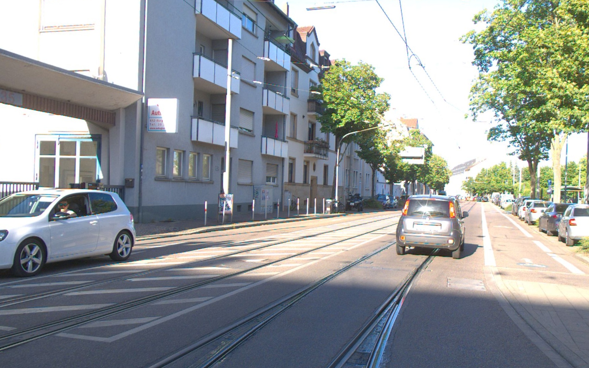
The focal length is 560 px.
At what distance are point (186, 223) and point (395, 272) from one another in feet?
46.3

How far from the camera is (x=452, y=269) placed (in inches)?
464

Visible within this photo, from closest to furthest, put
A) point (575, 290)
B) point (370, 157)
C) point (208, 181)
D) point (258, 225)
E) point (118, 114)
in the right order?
point (575, 290) → point (118, 114) → point (258, 225) → point (208, 181) → point (370, 157)

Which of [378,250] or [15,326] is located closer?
[15,326]

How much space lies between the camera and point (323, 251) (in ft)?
46.7

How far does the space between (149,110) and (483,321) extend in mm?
18778

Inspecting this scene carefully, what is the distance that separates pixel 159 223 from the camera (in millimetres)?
22912

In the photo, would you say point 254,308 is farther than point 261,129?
No

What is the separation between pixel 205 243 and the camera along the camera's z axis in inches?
633

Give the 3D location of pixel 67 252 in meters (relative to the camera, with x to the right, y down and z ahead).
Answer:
(-4.16, 1.20, 10.43)

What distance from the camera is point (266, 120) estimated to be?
1534 inches

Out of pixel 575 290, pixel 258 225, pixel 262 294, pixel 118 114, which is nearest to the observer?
pixel 262 294

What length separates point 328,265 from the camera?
38.5ft

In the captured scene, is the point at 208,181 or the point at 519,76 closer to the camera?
the point at 208,181

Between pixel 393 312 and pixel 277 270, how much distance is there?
12.3 feet

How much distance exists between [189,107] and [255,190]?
886cm

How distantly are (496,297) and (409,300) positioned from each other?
1.58 metres

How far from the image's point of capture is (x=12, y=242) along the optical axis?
30.4 ft

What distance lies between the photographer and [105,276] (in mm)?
9426

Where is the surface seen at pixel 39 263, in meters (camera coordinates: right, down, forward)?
(-4.37, 1.29, 9.75)

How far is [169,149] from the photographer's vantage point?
25.0 m

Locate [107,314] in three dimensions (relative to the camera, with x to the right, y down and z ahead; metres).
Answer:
(-2.25, 1.49, 6.79)

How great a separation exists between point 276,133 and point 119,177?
17.4 meters
